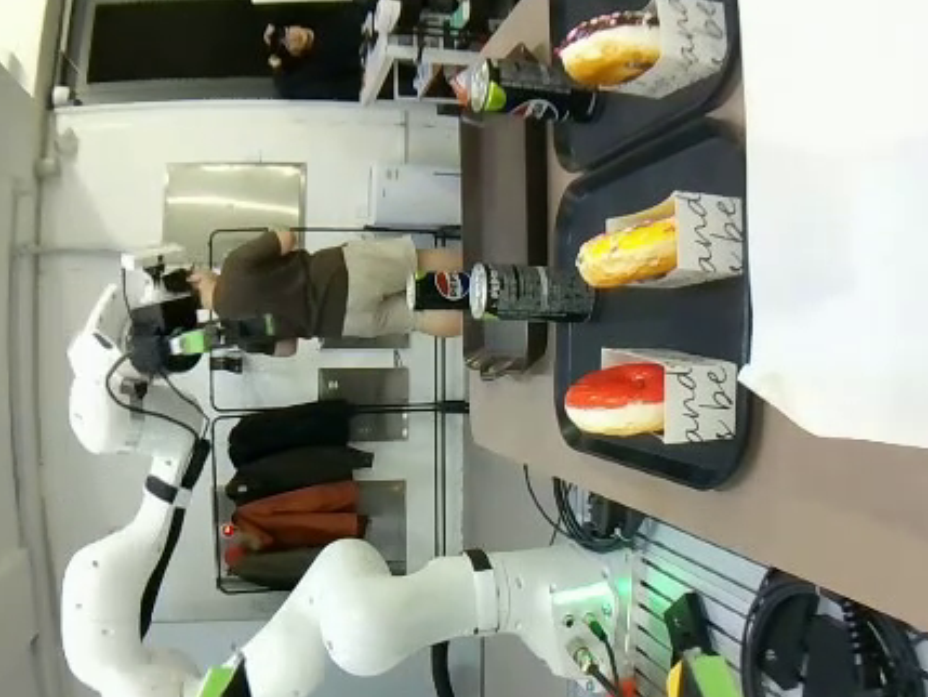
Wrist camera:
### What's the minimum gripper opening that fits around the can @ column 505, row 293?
4.8 centimetres

